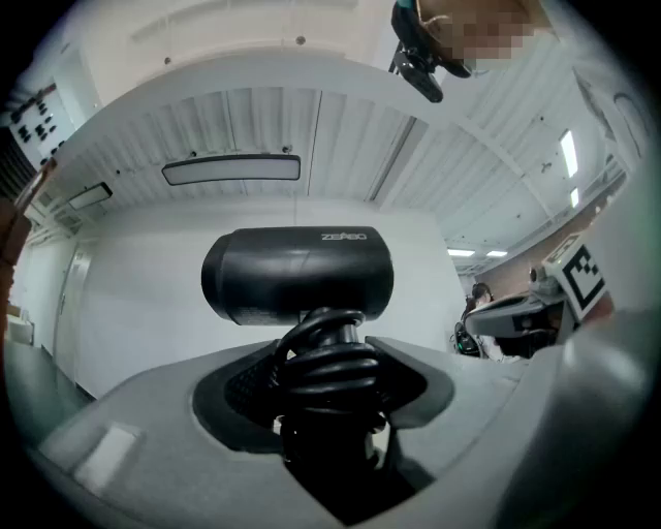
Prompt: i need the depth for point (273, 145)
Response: about 1191 millimetres

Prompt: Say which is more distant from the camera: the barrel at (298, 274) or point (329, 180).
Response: point (329, 180)

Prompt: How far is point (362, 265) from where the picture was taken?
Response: about 105 millimetres

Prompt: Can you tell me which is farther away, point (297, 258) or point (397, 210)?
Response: point (397, 210)

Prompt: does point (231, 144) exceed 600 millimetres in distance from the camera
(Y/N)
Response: Y

